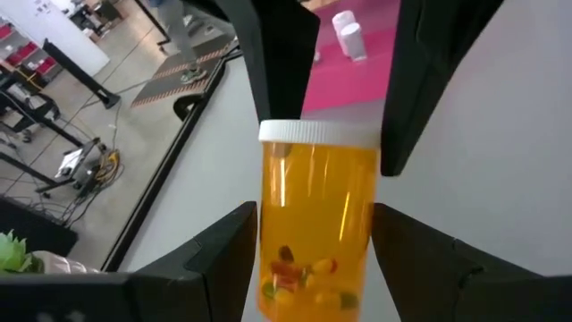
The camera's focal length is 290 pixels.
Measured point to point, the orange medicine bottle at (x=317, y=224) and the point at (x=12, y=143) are 16.3 ft apart.
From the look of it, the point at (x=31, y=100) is 10.1 ft from the camera.
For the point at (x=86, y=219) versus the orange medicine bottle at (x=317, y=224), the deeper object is the point at (x=86, y=219).
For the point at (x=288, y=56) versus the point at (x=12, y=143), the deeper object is the point at (x=12, y=143).
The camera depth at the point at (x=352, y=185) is 0.3 ft.
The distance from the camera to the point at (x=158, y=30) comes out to 15.4 ft.
